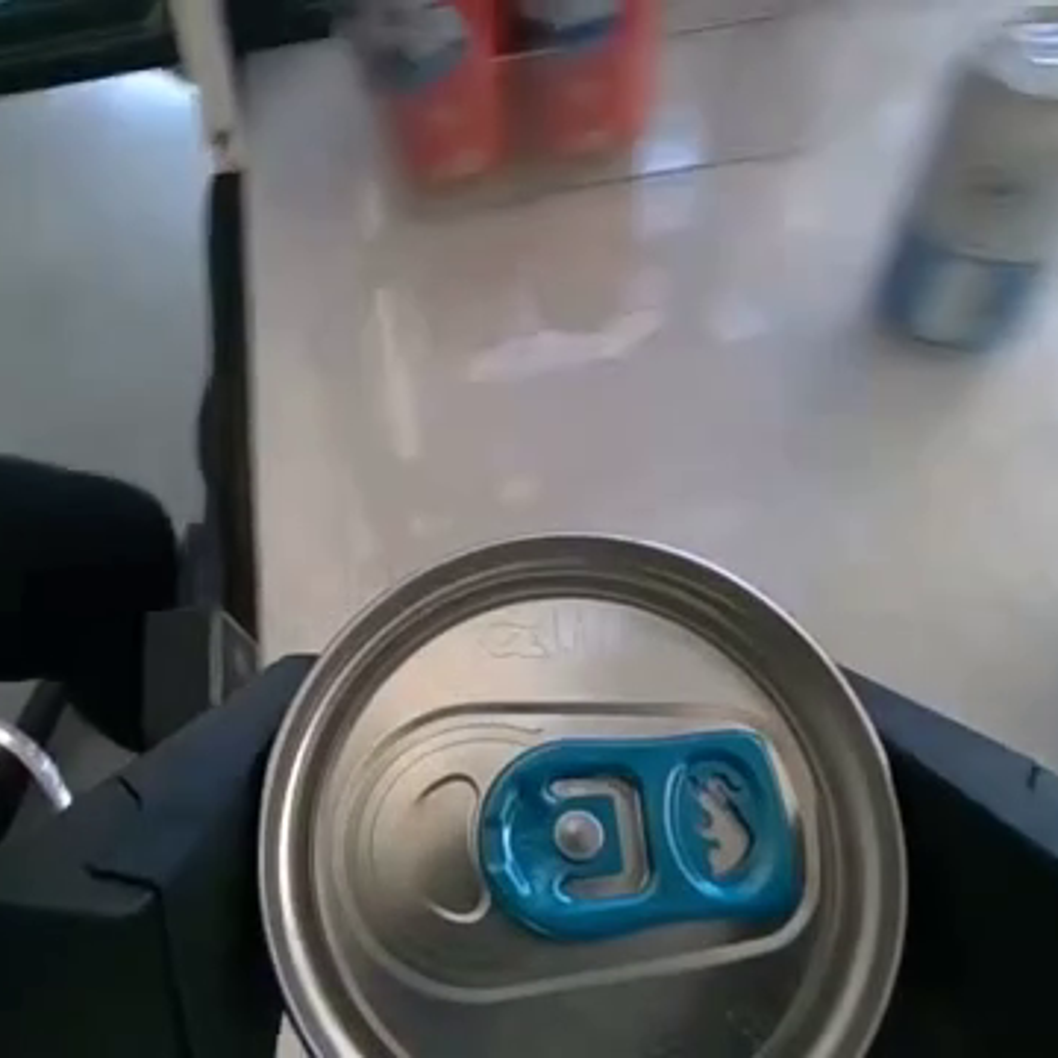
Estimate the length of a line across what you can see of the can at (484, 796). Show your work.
Actual span ≈ 5.0 cm
Edge pixels: (265, 796), (891, 796)
Apparent span = 891 - 265 = 626 px
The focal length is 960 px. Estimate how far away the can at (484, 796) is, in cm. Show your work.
Depth = focal length × actual span / apparent span = 960 × 5.0 / 626 = 7.7 cm
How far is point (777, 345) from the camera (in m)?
0.428
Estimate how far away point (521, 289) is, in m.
0.462
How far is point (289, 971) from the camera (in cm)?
7.1
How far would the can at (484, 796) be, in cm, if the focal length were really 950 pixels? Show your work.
Depth = focal length × actual span / apparent span = 950 × 5.0 / 626 = 7.6 cm
